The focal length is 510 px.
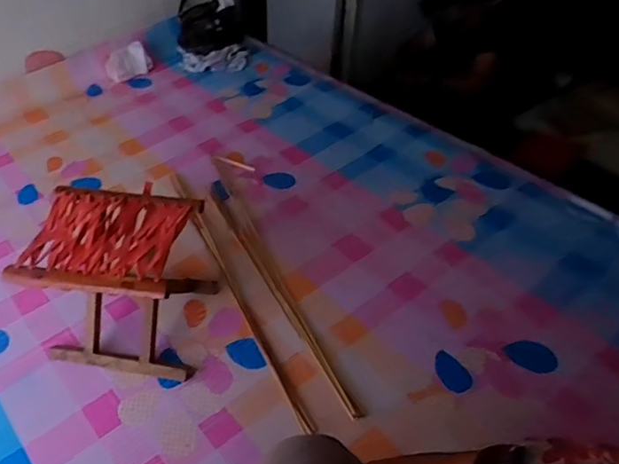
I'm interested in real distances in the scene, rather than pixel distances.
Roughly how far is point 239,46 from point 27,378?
49.53 inches

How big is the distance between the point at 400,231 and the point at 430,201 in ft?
0.45

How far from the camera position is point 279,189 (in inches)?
50.55

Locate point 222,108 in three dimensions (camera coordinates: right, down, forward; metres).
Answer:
(-0.269, -0.361, 1.540)

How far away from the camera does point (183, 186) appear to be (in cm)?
128.4

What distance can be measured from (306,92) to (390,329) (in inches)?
32.86

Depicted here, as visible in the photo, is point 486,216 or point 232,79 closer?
point 486,216

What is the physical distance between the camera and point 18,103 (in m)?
1.56

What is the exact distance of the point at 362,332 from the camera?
39.29 inches

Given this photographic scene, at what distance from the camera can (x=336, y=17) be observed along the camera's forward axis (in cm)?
236.2

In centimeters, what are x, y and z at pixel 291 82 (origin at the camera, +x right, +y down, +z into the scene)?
(-6.8, -44.5, 161.6)

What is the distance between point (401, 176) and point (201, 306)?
0.59 metres

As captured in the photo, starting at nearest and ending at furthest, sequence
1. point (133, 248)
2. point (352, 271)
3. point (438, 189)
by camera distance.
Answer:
1. point (133, 248)
2. point (352, 271)
3. point (438, 189)

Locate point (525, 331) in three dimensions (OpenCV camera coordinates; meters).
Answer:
(0.387, 0.187, 0.981)

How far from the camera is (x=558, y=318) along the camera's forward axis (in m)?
1.00

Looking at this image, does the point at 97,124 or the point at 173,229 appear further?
the point at 97,124

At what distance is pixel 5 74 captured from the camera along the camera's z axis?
4.961ft

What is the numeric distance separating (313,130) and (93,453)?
42.03 inches

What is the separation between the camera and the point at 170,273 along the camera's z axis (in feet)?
3.56

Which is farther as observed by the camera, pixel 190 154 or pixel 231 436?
pixel 190 154

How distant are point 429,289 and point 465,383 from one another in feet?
0.65

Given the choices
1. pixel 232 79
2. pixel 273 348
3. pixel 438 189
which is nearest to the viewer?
pixel 273 348

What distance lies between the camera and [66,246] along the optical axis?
2.652 ft
